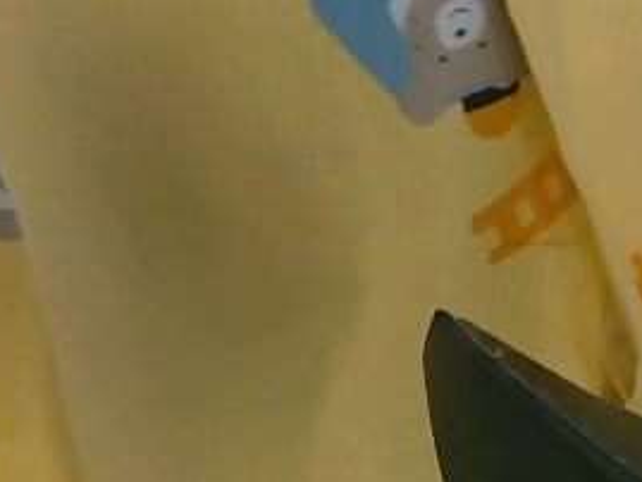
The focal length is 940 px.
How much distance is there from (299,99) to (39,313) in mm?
108

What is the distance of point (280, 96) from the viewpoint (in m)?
0.17

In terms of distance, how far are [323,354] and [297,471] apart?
2.6cm

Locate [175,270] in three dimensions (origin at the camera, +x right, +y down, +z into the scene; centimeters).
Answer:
(-2.8, 0.6, 17.8)

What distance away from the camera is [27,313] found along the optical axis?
239 mm

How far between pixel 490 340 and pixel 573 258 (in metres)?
0.06

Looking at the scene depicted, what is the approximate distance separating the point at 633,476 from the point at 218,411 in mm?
108

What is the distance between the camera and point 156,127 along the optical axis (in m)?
0.17

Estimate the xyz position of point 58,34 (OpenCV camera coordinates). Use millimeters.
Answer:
(-48, -38, 168)

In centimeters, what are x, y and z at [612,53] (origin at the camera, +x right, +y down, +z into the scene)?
(5.4, -3.5, 18.5)

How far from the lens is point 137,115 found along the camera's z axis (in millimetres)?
170

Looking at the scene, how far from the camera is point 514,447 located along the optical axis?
11.9 centimetres

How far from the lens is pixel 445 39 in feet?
0.56

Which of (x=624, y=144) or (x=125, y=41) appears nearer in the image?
(x=125, y=41)

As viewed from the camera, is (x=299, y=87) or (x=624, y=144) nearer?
(x=299, y=87)

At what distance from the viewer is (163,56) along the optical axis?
0.17m

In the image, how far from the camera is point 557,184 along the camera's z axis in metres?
0.18

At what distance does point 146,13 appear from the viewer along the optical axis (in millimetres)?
164

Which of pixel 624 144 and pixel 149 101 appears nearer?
pixel 149 101

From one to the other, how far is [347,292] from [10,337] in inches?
4.23
